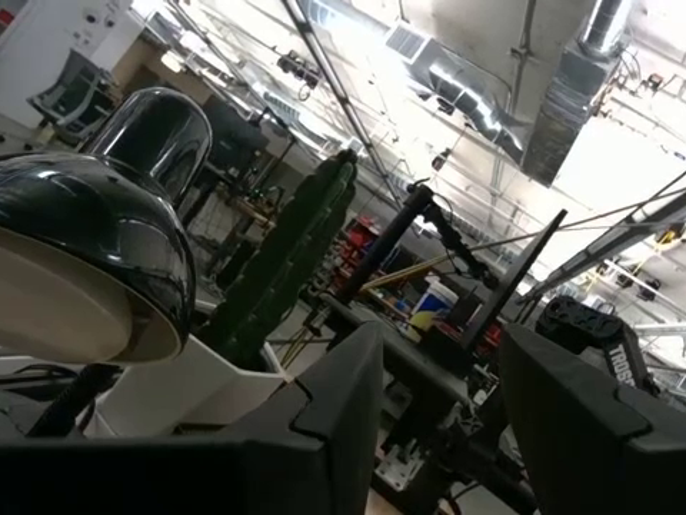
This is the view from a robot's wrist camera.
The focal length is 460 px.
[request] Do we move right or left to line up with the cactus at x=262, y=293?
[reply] left
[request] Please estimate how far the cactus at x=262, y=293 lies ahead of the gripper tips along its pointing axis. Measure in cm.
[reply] 31.2
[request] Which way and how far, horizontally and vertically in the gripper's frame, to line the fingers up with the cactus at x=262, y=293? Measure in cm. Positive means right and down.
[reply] [-14.6, 12.6]
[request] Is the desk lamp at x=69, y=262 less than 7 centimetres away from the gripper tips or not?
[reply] No.
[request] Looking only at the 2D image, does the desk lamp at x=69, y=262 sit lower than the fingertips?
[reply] No.
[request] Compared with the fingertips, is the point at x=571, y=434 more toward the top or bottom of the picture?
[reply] Bottom.
